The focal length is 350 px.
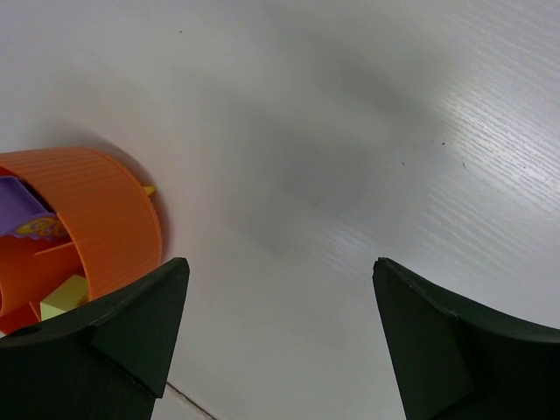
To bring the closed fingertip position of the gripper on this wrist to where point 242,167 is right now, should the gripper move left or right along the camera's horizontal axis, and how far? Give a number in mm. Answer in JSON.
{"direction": "left", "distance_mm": 30}

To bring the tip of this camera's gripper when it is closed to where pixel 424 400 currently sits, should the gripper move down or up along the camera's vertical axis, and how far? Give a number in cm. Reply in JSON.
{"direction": "down", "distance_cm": 3.1}

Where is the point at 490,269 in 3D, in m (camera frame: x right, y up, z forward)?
(0.133, -0.036, 0.223)

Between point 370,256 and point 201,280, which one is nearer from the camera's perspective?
point 370,256

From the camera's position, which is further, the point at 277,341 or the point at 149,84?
the point at 277,341

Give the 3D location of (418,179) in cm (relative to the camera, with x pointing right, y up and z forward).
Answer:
(8.5, 2.2, 22.1)

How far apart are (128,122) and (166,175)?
5.4cm

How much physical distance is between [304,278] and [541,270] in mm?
157

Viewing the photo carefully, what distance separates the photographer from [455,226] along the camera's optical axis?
22.2cm

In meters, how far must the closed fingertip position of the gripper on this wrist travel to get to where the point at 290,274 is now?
0.129

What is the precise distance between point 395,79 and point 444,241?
109 mm

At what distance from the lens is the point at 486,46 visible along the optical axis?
0.621 feet

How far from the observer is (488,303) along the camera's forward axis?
0.753 feet

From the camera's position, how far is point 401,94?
21.0 centimetres

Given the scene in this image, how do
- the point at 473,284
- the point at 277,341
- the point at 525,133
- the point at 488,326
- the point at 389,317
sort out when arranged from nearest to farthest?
the point at 488,326
the point at 389,317
the point at 525,133
the point at 473,284
the point at 277,341

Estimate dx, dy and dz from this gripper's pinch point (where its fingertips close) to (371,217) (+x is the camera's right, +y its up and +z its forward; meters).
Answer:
(0.062, 0.019, 0.090)

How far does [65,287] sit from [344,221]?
0.658 feet

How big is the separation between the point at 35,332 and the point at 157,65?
0.777 ft

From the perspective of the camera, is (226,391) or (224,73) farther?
(226,391)

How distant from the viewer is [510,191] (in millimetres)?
206

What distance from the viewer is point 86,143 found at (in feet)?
1.002

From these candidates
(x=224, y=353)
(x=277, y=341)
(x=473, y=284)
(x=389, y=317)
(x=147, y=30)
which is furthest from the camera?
(x=224, y=353)

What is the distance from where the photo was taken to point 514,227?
211 millimetres

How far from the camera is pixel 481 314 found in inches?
3.27

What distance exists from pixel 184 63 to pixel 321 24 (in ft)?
0.344

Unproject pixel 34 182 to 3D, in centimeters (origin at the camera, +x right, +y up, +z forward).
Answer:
(-15.6, 2.0, 21.1)

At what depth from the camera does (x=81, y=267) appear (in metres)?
0.261
